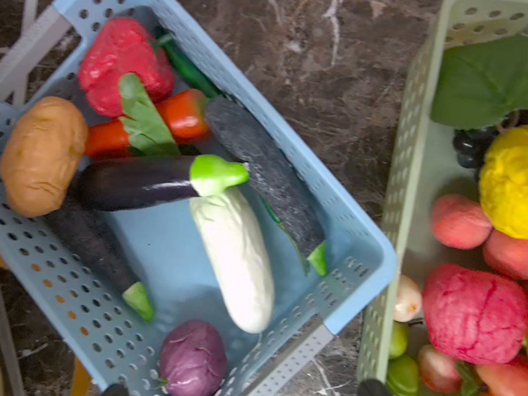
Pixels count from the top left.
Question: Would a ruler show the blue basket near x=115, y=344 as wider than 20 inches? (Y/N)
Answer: N

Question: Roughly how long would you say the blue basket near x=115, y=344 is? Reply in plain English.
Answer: About 11.9 inches.

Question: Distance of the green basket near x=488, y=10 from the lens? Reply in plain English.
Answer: I'd estimate 8.8 inches.

